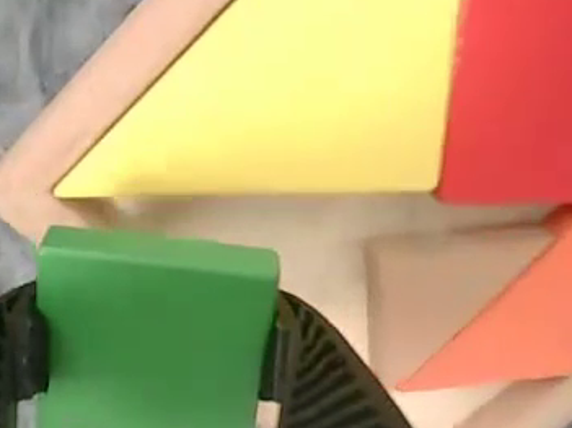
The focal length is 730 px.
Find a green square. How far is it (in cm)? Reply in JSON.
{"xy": [160, 319], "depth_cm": 11.4}
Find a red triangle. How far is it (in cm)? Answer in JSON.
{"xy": [569, 82], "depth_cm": 12.6}
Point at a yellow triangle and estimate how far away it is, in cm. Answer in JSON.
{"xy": [313, 90], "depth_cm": 12.6}
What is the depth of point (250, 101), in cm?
12.6
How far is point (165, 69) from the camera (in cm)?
12.5
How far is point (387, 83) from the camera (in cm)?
12.6
